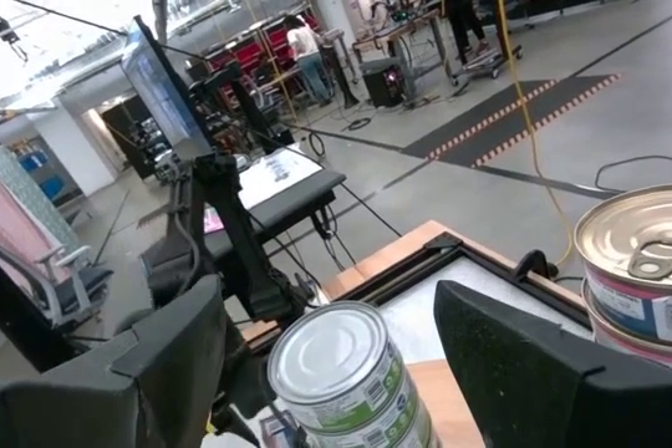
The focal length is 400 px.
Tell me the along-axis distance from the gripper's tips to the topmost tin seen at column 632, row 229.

4.0 inches

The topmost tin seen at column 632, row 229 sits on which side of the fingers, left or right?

right

